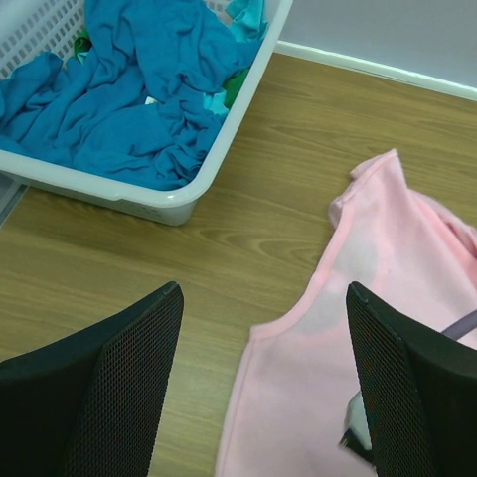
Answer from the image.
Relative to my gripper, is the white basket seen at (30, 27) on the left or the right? left
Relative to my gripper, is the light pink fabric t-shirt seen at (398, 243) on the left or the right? right
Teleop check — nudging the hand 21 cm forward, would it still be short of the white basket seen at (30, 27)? yep
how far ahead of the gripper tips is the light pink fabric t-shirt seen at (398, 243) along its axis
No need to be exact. 19 cm
